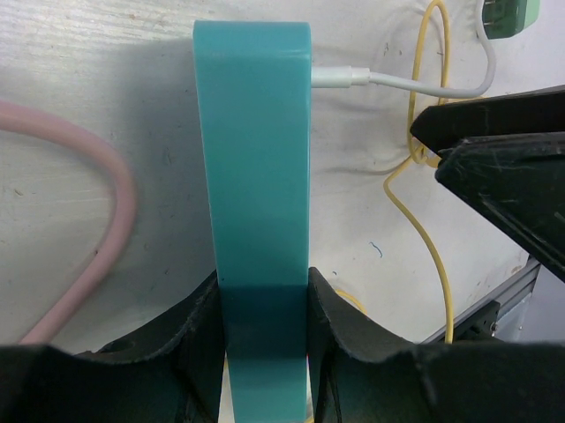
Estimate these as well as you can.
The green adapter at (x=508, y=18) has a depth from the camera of 9.6 in.
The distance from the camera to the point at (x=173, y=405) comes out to 2.6 in.
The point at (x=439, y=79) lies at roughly 9.7 in from the camera.
